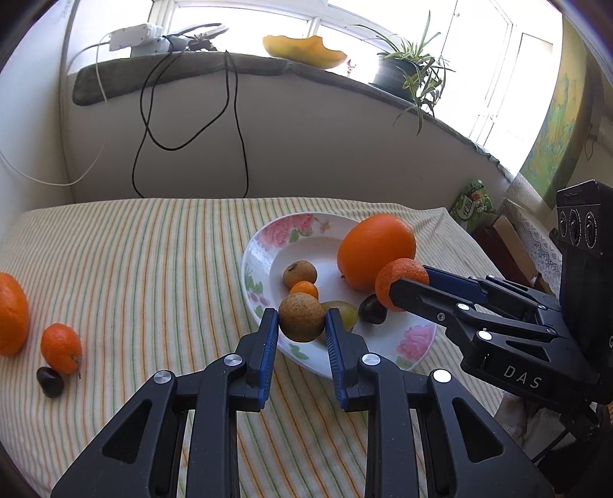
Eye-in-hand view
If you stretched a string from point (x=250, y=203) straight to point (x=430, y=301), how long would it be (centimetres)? About 23.0 cm
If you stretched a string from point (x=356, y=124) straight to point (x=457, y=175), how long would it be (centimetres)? About 45.0 cm
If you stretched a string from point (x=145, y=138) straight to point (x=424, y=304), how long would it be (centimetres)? About 47.0 cm
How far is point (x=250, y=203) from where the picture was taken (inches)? About 11.0 in
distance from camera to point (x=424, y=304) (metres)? About 0.112 m
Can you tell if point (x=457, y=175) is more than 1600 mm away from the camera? No
